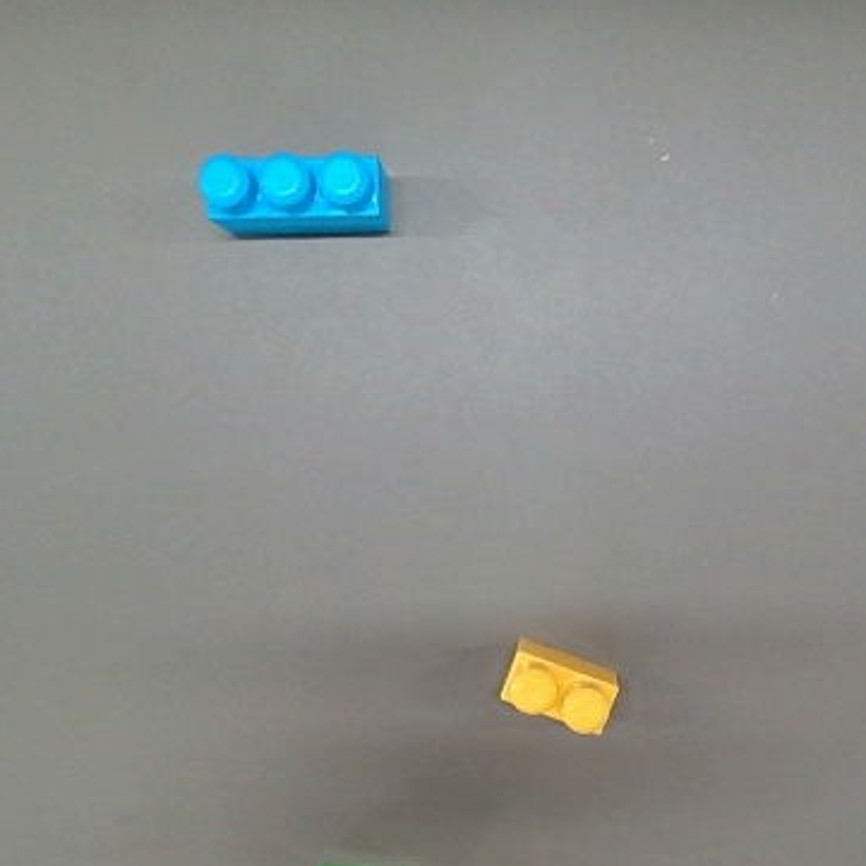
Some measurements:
| the blue brick near (279, 193) size along longest axis | 9.5cm |
| gripper opening for the yellow block near (555, 684) | 3.7cm |
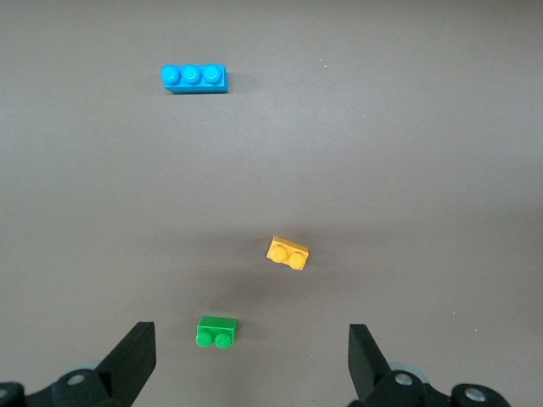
| gripper opening for the green brick near (215, 330) | 6.2cm |
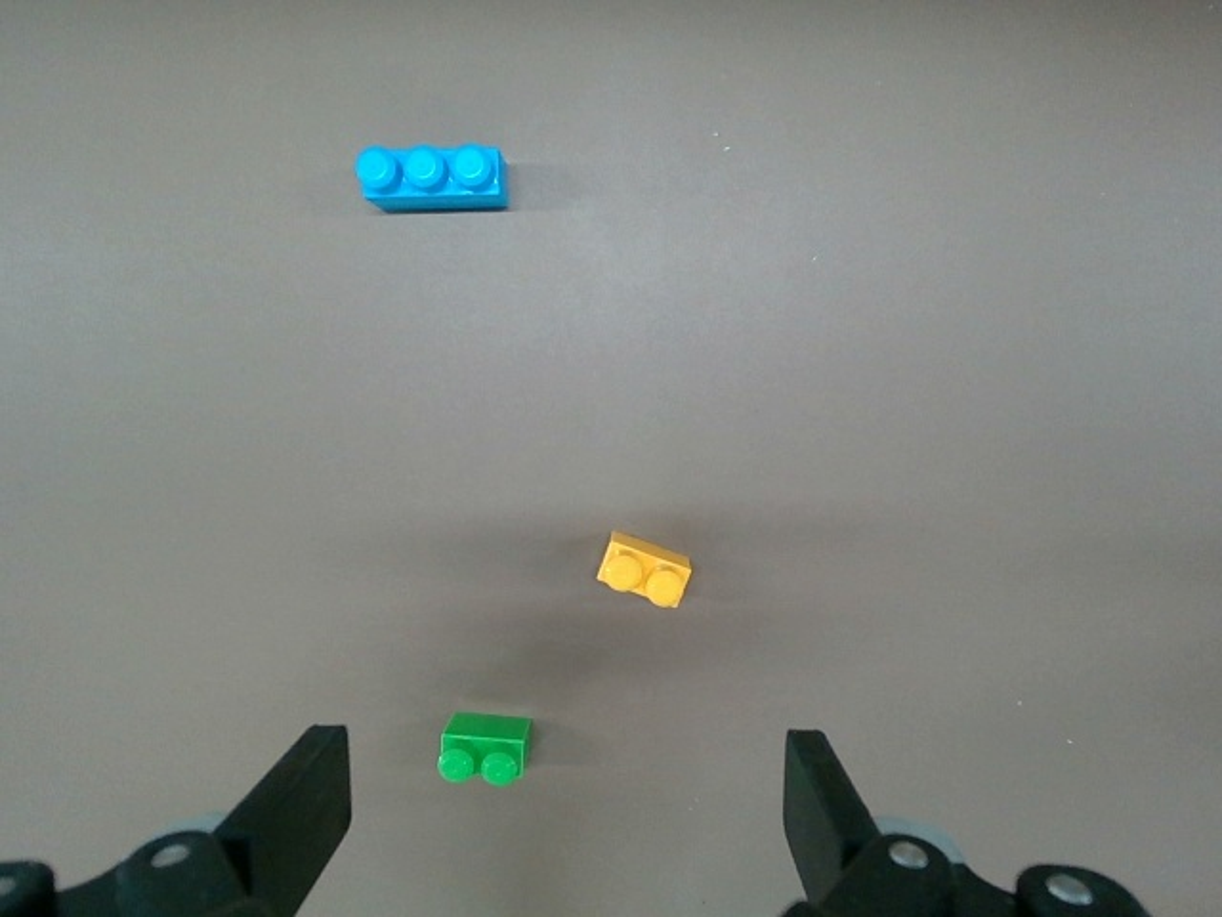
| gripper opening for the green two-stud brick near (485, 744) | 6.4cm |
